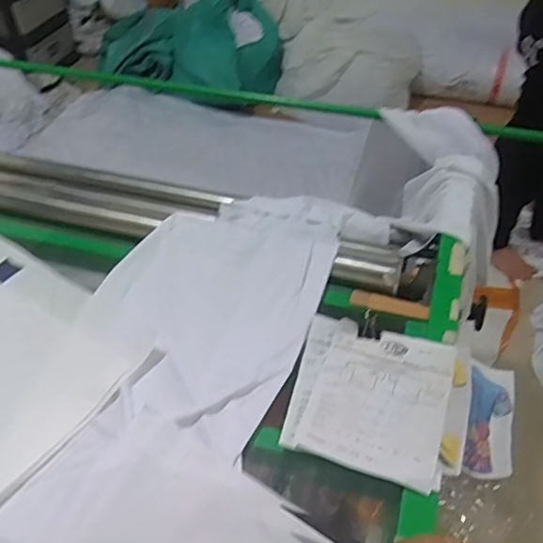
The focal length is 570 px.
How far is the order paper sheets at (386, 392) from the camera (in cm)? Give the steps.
Edges: (292, 391), (466, 434)
Real size: about 22.9 cm
Size in pixels = sqrt((466 - 292)^2 + (434 - 391)^2) = 179 px
Distance from the camera = focal length * real size / size in pixels = 570 * 22.9 / 179 = 72.9 cm
